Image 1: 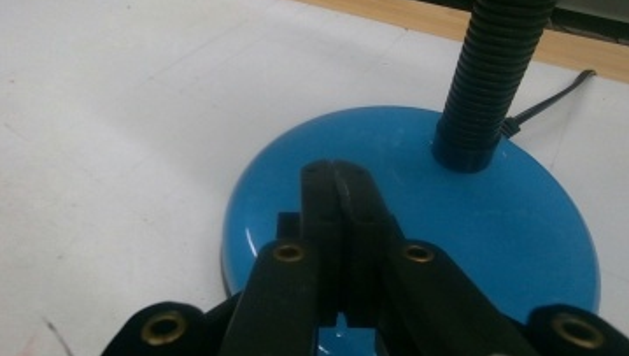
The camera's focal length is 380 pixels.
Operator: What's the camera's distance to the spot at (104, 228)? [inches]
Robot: 6.7 inches
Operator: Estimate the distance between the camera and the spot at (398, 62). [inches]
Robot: 10.5 inches
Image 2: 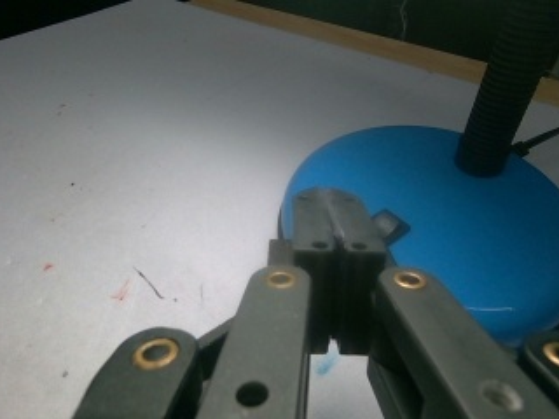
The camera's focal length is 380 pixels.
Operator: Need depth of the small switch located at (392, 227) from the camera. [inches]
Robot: 6.3 inches
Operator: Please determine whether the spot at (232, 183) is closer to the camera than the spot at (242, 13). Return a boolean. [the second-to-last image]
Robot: true
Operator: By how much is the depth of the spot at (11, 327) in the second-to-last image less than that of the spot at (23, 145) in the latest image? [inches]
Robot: 4.9 inches
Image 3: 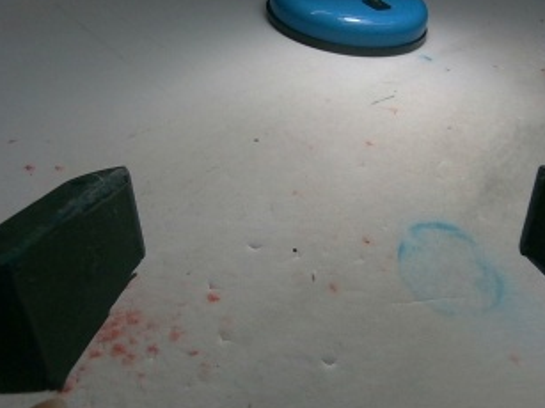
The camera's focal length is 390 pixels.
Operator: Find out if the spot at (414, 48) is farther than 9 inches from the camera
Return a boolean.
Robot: true
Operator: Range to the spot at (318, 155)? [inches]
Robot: 8.2 inches
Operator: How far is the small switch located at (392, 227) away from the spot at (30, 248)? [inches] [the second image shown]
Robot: 7.0 inches
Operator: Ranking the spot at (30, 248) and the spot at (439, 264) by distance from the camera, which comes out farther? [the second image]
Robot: the spot at (30, 248)
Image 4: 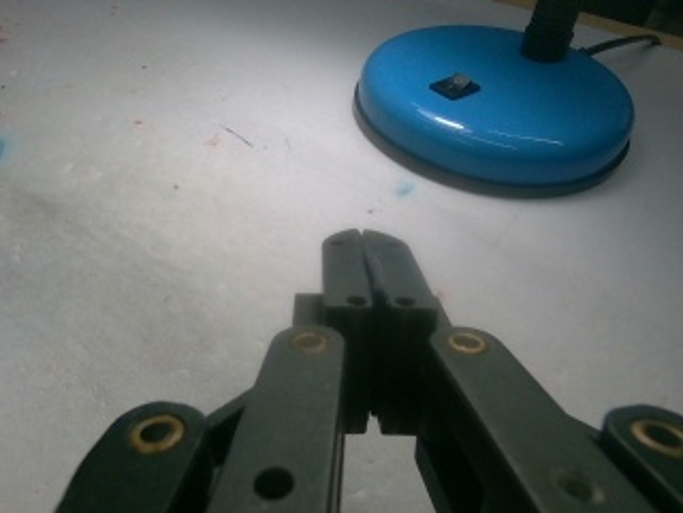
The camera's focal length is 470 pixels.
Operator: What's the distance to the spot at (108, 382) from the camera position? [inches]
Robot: 5.3 inches
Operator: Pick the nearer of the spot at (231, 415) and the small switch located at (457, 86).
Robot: the spot at (231, 415)
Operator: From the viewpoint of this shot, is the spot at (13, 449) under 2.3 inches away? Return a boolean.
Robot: false
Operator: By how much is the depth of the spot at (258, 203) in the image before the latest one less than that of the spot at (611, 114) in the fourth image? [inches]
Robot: 1.5 inches
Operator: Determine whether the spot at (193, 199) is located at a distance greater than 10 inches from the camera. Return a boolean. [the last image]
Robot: false
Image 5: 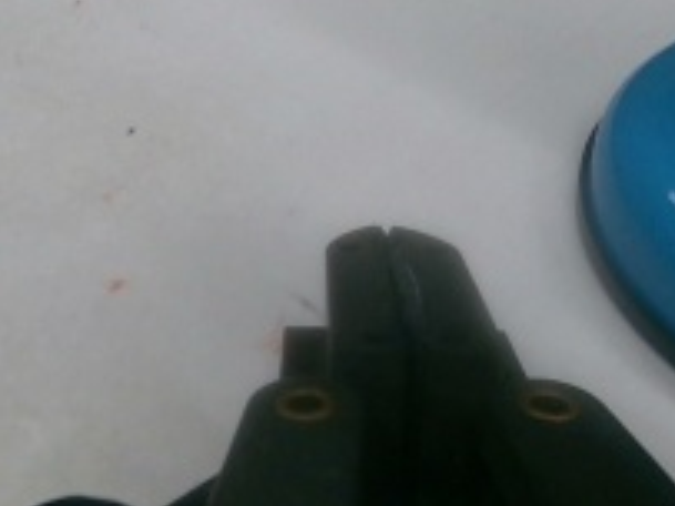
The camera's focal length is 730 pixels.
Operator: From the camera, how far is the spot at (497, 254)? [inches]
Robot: 6.9 inches
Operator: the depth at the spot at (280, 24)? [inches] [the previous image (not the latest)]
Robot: 13.1 inches
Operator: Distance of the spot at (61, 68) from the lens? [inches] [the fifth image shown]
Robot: 9.7 inches
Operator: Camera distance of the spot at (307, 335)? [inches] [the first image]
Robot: 2.0 inches
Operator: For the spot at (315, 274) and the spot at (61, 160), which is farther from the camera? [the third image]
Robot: the spot at (61, 160)
